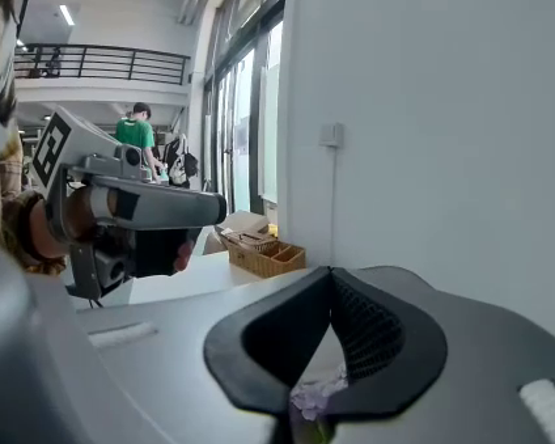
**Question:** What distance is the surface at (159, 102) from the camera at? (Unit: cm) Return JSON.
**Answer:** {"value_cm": 427.5}

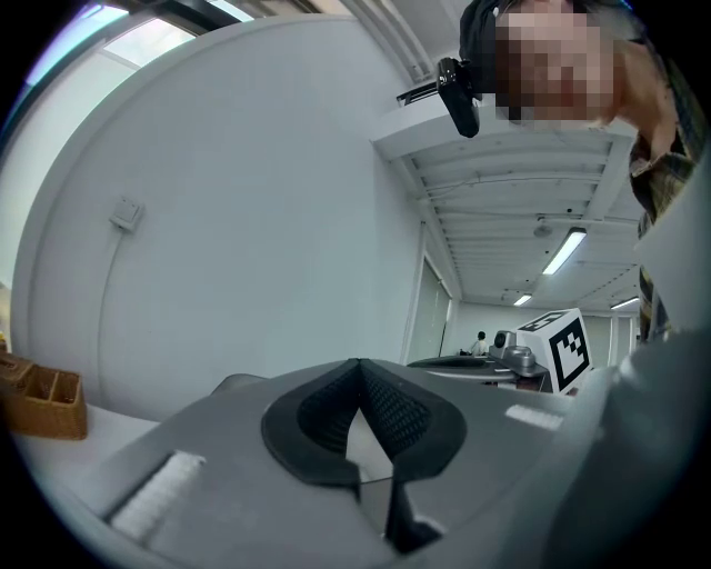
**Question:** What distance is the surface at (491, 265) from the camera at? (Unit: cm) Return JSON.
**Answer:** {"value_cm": 254.4}

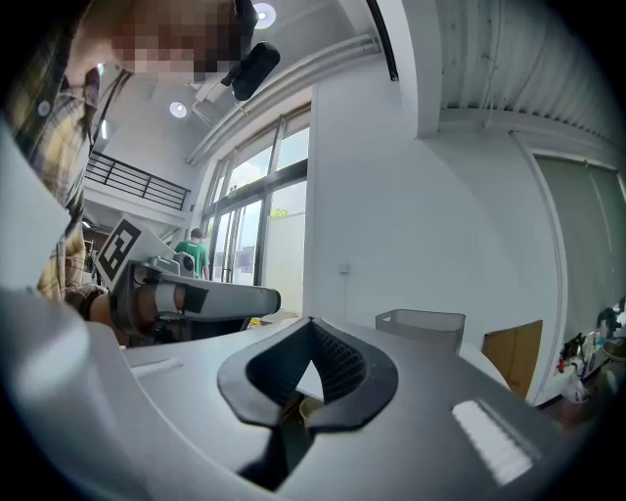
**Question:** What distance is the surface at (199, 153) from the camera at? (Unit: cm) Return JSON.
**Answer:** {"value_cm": 373.0}

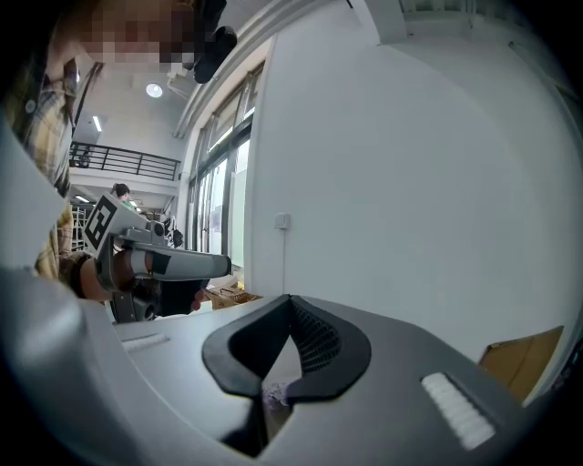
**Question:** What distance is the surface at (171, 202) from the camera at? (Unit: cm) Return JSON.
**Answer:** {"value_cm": 381.4}

